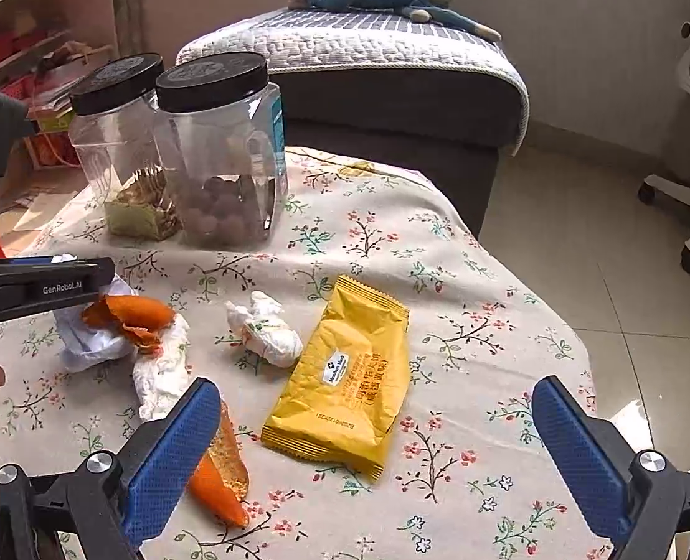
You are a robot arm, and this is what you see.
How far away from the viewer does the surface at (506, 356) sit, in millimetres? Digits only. 264
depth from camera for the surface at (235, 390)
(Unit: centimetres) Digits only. 24.7
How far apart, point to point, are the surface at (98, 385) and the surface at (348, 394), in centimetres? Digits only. 19.0
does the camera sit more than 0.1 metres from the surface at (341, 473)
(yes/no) Yes.
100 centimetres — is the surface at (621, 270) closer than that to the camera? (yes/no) Yes.
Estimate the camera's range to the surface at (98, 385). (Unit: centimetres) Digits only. 24.1
